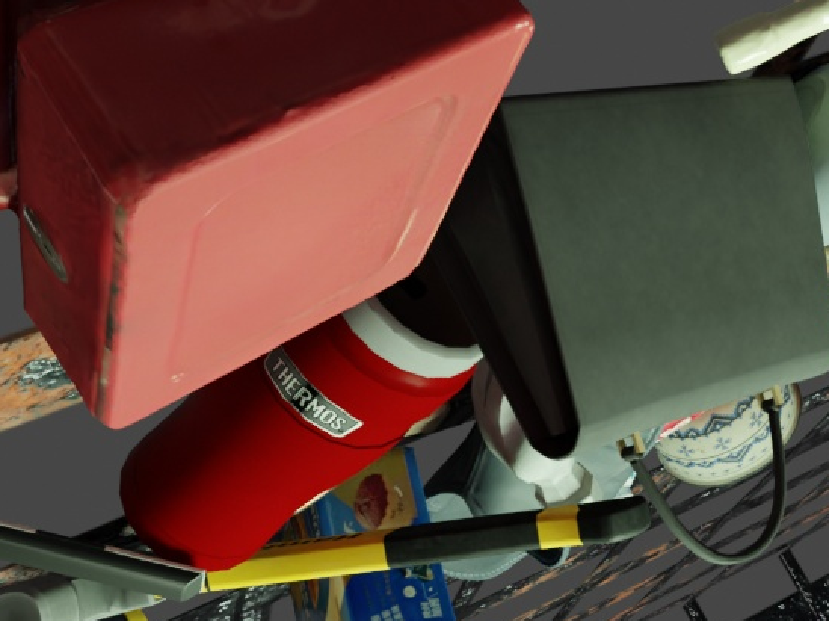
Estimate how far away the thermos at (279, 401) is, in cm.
61.6
